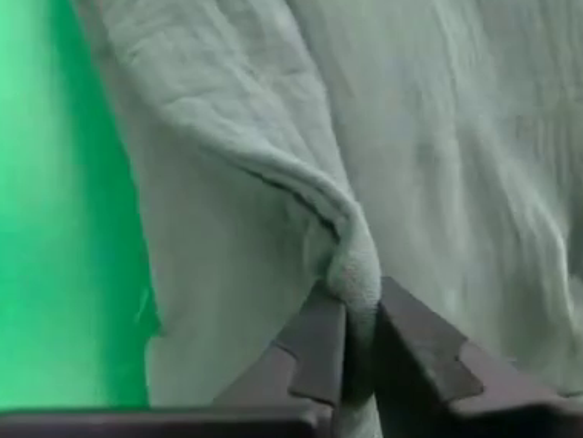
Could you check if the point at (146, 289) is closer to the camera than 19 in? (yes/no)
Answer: yes
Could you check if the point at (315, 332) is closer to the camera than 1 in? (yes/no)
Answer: no
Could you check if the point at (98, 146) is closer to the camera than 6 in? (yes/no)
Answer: no
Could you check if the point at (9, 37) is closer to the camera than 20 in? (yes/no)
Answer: yes
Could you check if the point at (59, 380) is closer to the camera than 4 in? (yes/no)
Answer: no
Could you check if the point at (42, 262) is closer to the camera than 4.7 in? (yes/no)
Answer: no
